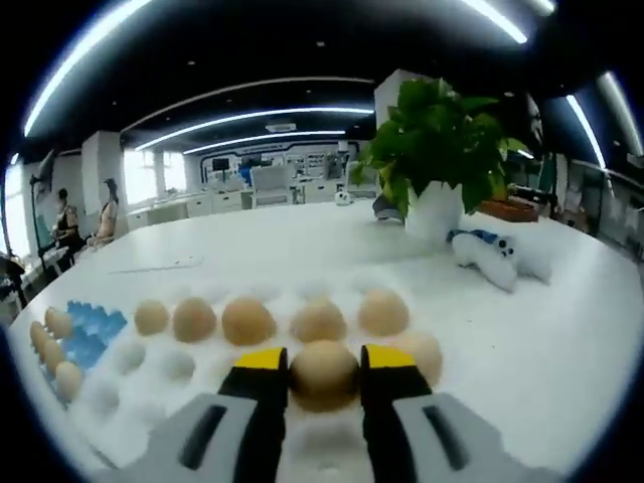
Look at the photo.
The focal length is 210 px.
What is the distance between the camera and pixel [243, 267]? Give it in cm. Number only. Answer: 32.3
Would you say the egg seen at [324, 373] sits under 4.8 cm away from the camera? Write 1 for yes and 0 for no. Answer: 0
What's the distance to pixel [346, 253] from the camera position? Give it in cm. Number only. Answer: 35.8
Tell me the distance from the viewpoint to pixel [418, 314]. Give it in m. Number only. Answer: 0.143
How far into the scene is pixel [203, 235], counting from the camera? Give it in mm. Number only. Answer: 528
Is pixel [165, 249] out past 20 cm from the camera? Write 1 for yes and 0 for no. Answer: 1
